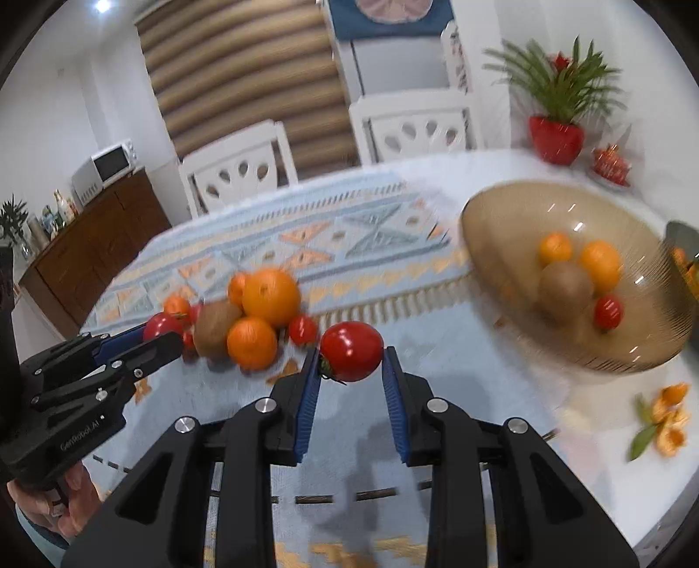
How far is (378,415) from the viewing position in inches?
6.85

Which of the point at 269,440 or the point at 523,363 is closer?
the point at 269,440

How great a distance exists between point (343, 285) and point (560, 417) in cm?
23.7

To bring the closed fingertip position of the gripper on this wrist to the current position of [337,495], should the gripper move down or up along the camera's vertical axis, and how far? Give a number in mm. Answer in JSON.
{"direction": "down", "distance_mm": 96}

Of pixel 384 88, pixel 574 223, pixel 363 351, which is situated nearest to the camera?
pixel 363 351

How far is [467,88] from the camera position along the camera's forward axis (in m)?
0.65

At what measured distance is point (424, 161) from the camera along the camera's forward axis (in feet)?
1.84

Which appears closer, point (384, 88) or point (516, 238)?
point (516, 238)

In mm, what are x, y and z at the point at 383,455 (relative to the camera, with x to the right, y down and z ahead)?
(22, 109, 151)

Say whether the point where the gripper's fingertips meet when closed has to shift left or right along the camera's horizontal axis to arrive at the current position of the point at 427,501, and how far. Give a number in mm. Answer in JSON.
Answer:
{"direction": "right", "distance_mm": 46}

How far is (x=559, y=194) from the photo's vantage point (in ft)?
0.83

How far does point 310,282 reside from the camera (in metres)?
0.30

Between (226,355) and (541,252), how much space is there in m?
0.34

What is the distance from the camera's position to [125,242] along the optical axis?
1.19 m

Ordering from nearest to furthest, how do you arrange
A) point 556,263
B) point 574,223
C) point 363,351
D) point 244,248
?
1. point 363,351
2. point 556,263
3. point 574,223
4. point 244,248

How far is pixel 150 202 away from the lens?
143.9 centimetres

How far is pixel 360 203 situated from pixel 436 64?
97.9cm

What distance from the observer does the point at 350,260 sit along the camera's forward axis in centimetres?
31.0

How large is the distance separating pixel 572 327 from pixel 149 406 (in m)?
0.43

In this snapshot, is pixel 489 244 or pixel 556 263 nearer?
pixel 556 263

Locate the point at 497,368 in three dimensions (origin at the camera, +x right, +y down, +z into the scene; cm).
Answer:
(11.0, 6.0, 17.4)

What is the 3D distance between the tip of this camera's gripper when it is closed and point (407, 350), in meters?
0.09

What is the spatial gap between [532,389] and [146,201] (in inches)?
81.66

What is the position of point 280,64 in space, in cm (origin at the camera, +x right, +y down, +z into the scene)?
(-43.8, -142.1, 122.5)

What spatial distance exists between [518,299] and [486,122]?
71.7 cm

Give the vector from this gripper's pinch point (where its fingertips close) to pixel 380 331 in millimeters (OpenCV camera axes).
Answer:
(25, 1, 99)

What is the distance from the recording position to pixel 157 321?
134mm
